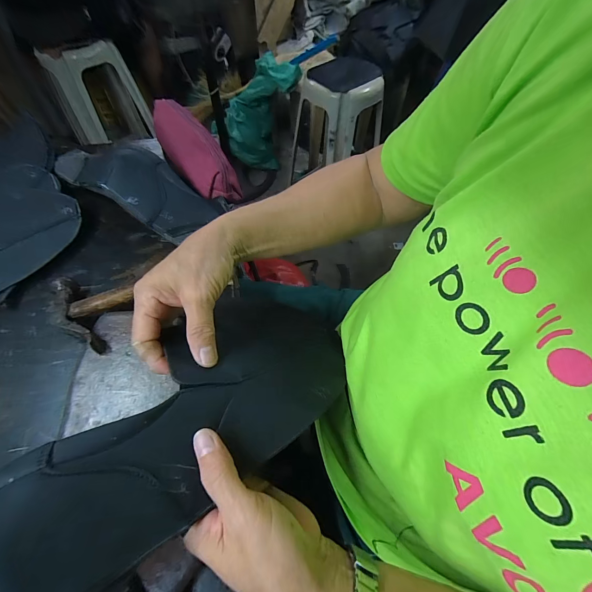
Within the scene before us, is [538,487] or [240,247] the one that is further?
[240,247]

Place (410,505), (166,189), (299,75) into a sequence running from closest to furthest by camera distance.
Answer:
1. (410,505)
2. (166,189)
3. (299,75)

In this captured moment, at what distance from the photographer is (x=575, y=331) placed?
14.0cm

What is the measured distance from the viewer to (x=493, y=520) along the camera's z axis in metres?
0.163

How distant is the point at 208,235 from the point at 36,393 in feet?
0.834

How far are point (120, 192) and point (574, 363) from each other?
0.469 metres

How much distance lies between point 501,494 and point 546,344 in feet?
0.274

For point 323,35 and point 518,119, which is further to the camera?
point 323,35

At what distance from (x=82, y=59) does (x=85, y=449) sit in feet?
5.373

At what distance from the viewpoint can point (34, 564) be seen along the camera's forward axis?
0.134 metres

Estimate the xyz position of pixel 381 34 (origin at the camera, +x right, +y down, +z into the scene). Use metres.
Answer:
(0.349, -1.064, 1.213)

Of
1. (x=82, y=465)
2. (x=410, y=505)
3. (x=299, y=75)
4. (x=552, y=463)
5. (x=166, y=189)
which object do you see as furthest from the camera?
(x=299, y=75)

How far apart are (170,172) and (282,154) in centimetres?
136.3

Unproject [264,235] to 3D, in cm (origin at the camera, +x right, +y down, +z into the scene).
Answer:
(-3.1, -5.9, 28.7)

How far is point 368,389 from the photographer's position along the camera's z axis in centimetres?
26.4

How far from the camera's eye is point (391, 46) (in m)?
1.230

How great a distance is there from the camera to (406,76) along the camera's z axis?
137.8 centimetres

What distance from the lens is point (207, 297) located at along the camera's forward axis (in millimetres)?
244

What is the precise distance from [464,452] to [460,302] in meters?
0.090

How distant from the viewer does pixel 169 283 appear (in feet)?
0.783

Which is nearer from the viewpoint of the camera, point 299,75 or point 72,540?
point 72,540

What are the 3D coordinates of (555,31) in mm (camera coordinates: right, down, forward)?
(127, -129, 146)

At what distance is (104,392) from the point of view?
293 millimetres
